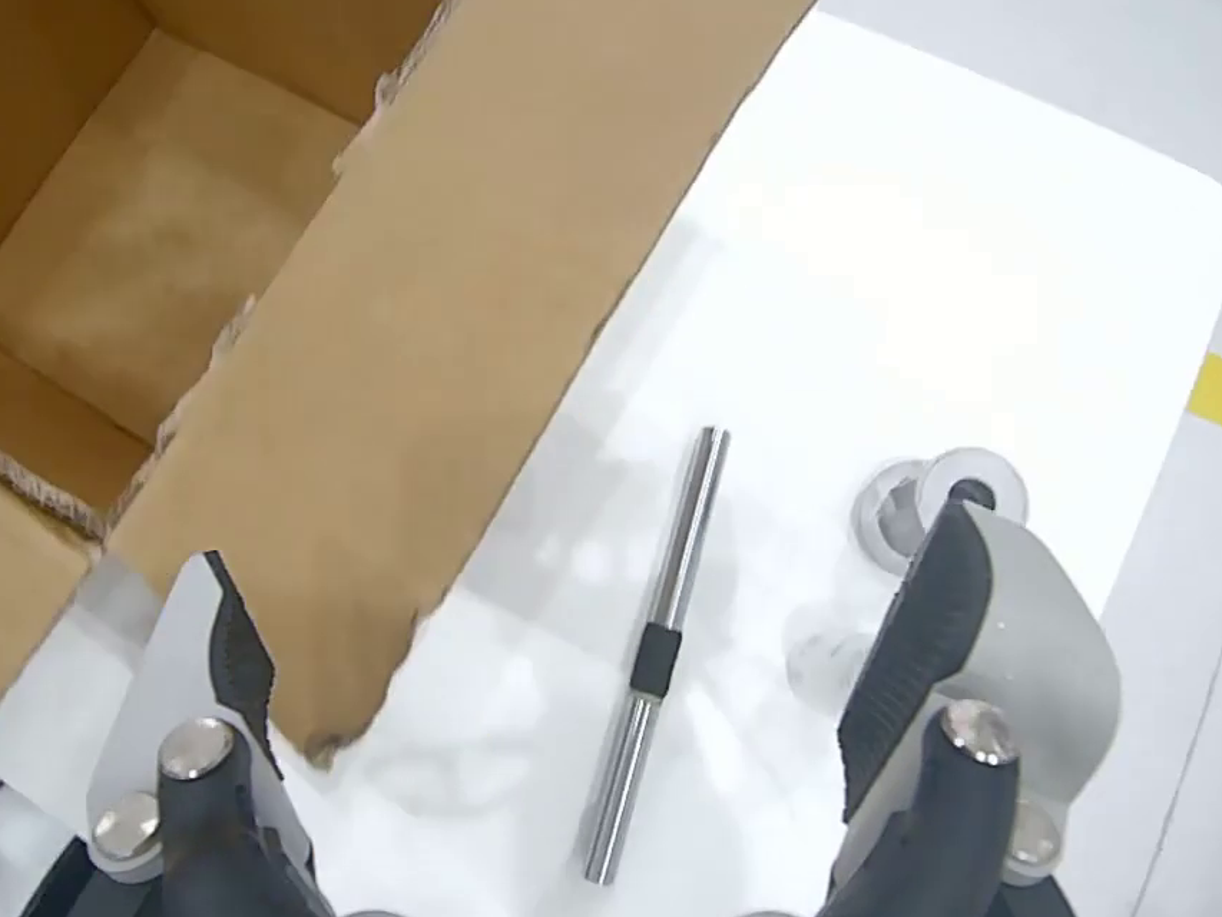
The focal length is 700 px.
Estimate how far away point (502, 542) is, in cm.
35.4
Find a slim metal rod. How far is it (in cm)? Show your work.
Location: (628, 747)
Endpoints: (591, 881), (716, 429)
Apparent size = √((716 − 591)² + (881 − 429)²) = 469 px
Actual size ≈ 21.9 cm
Depth = focal length × actual size / apparent size = 700 × 21.9 / 469 = 32.7 cm
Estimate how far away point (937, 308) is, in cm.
35.3
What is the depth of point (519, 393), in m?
0.19
